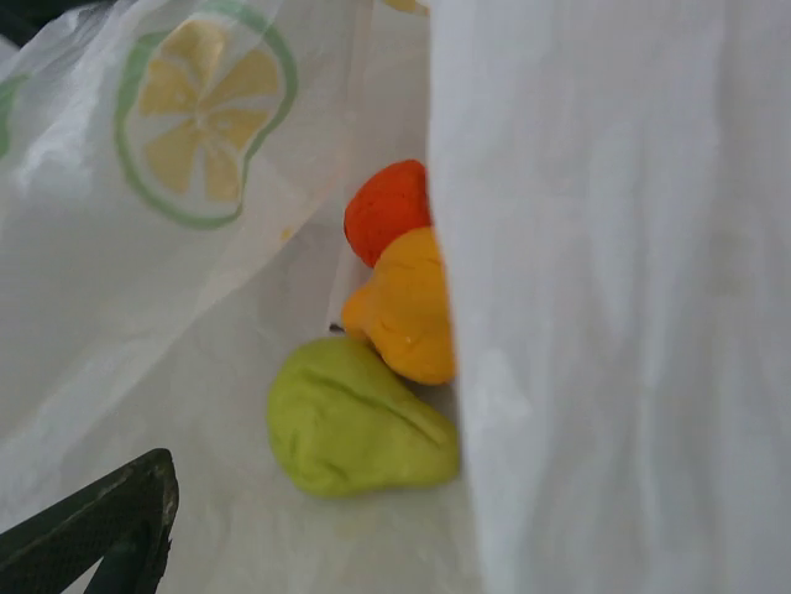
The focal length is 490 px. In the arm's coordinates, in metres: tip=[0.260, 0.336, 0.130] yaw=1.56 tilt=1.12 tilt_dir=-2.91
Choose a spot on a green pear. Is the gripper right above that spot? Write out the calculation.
Green pear: pixel (352, 427)
Spot straight below the gripper: (548, 551)
Gap right in the image ≈ -0.058 m
Gap up in the image ≈ 0.041 m
Image right, in the arm's axes = (cos(yaw), sin(yaw)) = (cos(1.56), sin(1.56)) = (0.011, 1.000)
Image up, in the arm's axes = (-sin(yaw), cos(yaw)) = (-1.000, 0.011)
Move = gap right * image right + gap up * image up = -0.058 * (0.011, 1.000) + 0.041 * (-1.000, 0.011) = (-0.042, -0.058) m
New position = tip + move = (0.260, 0.336) + (-0.042, -0.058) = (0.218, 0.278) m
Distance to move = sqrt((-0.042)^2 + (-0.058)^2) = 0.072 m
Lined up (within 0.02 m)? 0.072 >= 0.02, so no
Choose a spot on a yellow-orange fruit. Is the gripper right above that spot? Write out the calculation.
Yellow-orange fruit: pixel (409, 317)
Spot straight below the gripper: (548, 551)
Gap right in the image ≈ -0.030 m
Gap up in the image ≈ 0.081 m
Image right, in the arm's axes = (cos(yaw), sin(yaw)) = (cos(1.56), sin(1.56)) = (0.011, 1.000)
Image up, in the arm's axes = (-sin(yaw), cos(yaw)) = (-1.000, 0.011)
Move = gap right * image right + gap up * image up = -0.030 * (0.011, 1.000) + 0.081 * (-1.000, 0.011) = (-0.081, -0.029) m
New position = tip + move = (0.260, 0.336) + (-0.081, -0.029) = (0.179, 0.307) m
Distance to move = sqrt((-0.081)^2 + (-0.029)^2) = 0.086 m
Lined up (within 0.02 m)? 0.086 >= 0.02, so no
